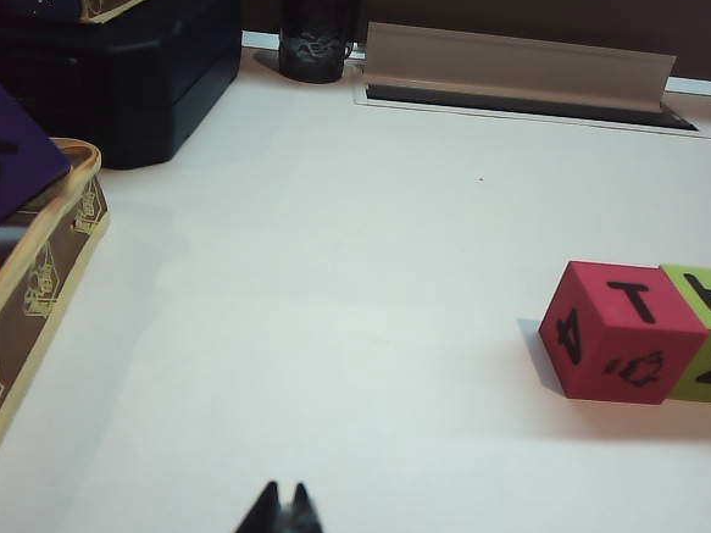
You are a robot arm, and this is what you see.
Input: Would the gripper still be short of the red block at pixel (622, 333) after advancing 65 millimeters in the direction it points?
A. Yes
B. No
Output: A
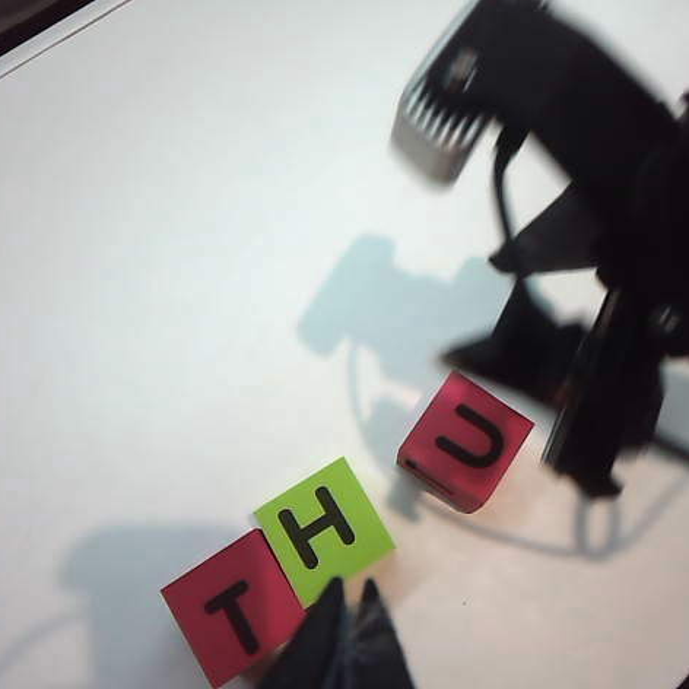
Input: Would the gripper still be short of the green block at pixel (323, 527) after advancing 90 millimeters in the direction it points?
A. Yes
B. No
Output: A
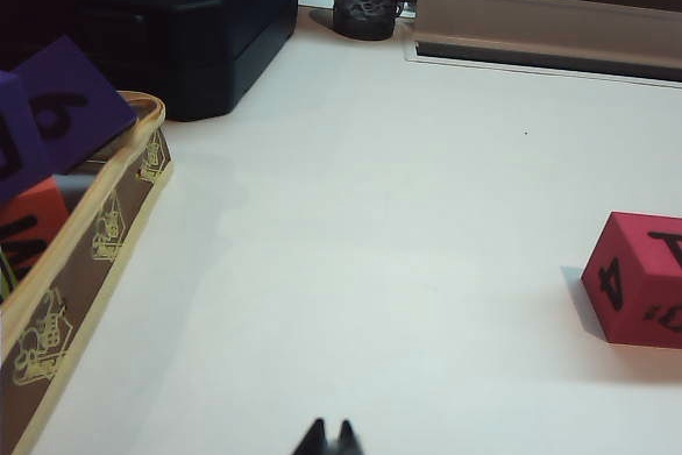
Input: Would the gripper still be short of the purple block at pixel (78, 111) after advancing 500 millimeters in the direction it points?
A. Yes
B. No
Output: B
